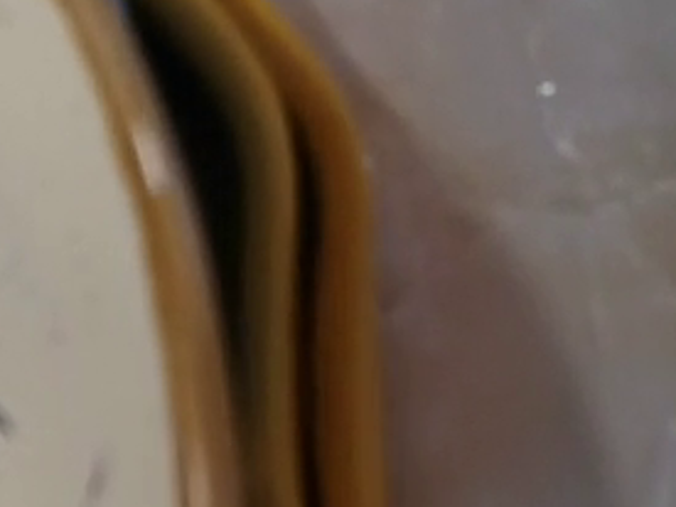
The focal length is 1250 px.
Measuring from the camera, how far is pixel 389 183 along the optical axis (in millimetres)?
139

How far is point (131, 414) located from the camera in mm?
89

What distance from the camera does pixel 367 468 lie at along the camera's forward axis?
0.13 m

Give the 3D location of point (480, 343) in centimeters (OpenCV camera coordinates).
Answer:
(1.5, 0.9, 13.3)

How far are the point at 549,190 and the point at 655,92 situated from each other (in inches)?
0.58

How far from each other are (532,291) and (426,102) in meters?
0.02

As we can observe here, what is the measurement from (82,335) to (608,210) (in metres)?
0.06

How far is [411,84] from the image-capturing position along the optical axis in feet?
0.46

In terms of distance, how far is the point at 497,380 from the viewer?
0.432 ft

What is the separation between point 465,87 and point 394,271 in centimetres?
2.2

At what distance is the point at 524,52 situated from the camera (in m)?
0.13

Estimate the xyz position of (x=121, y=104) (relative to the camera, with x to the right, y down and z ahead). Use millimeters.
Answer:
(-15, -11, 89)

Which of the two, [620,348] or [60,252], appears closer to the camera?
[60,252]

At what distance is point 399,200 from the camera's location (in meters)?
0.14

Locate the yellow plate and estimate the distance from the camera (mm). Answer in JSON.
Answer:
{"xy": [335, 468], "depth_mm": 130}

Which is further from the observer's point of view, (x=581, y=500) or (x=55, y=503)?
(x=581, y=500)

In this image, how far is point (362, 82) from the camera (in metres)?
0.14
